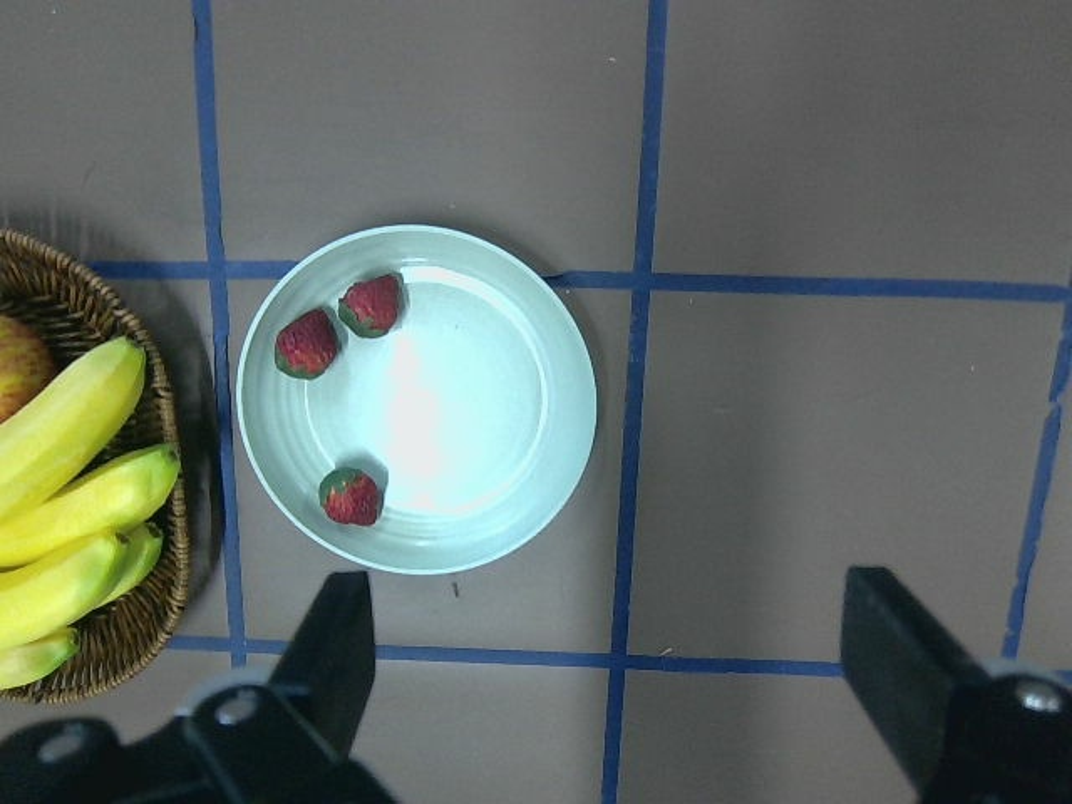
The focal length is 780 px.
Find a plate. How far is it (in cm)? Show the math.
Position in the image: (466, 409)
Edges: (238, 400), (595, 400)
Span in pixels = 595 - 238 = 357 px
Physical span ≈ 19.6 cm
Depth = focal length · physical span / span in pixels = 780 · 19.6 / 357 = 42.8 cm
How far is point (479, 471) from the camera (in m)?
0.45
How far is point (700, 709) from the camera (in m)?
0.49
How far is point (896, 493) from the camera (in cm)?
45.8
